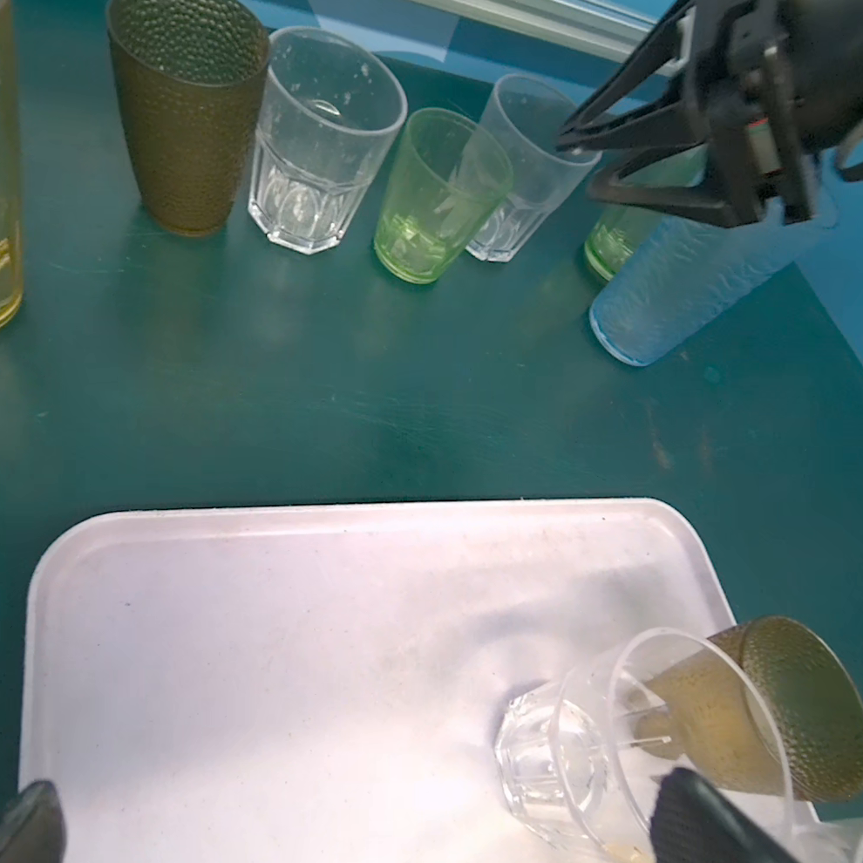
Query: If the gripper and the short brown dimpled plastic tumbler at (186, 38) were listed in the camera's left-to-right order, would the short brown dimpled plastic tumbler come last?
A. yes
B. no
Result: B
Query: If this photo were rotated 360 degrees, which side would the short brown dimpled plastic tumbler be on, right or left?
A. right
B. left
Result: B
